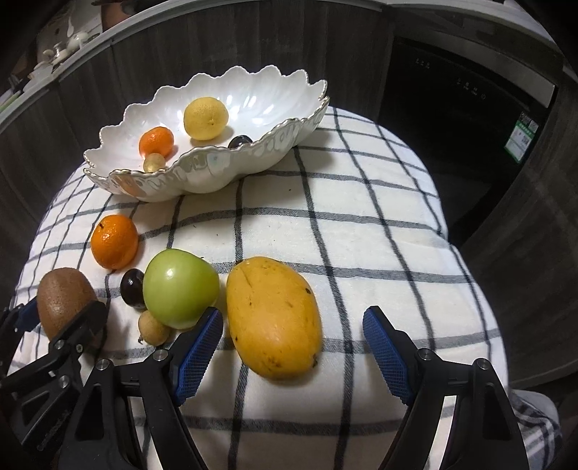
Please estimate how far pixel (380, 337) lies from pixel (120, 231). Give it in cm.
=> 18.9 cm
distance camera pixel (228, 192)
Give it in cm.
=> 19.7 cm
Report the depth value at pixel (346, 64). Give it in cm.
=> 56.2 cm
